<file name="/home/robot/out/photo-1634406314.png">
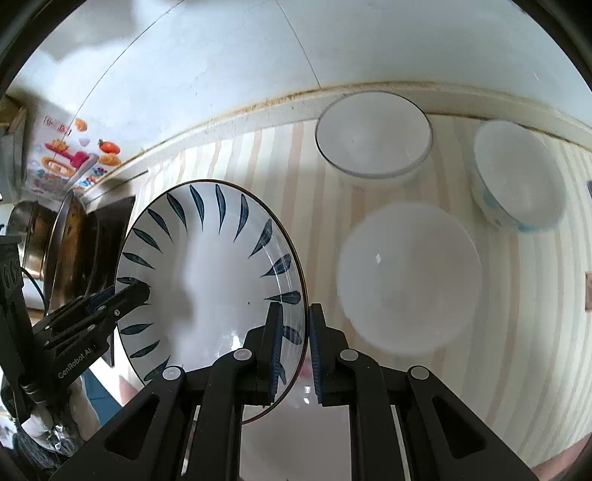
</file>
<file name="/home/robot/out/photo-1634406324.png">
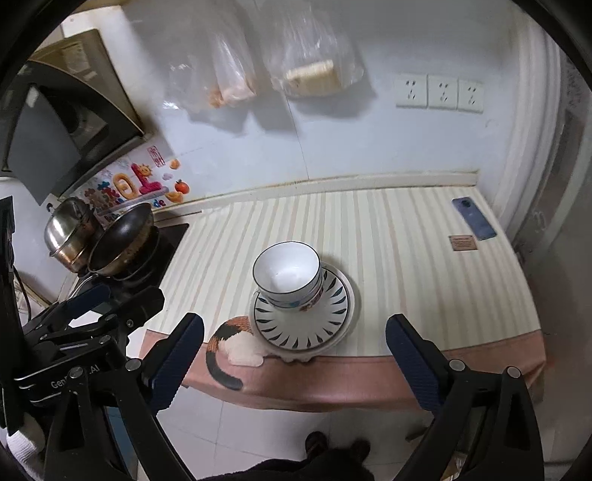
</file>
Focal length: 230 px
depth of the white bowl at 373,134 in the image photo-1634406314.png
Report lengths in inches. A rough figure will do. Around 9 inches.
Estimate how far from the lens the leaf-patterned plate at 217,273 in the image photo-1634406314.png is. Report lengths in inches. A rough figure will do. Roughly 6 inches.
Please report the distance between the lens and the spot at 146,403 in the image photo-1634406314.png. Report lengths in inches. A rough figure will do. I'd estimate 2 inches.
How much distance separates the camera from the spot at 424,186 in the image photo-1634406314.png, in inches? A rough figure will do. Its depth is about 8 inches.
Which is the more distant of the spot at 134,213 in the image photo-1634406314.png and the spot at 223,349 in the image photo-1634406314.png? The spot at 134,213 in the image photo-1634406314.png.
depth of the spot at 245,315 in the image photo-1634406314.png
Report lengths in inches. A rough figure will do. The spot at 245,315 in the image photo-1634406314.png sits about 6 inches away.
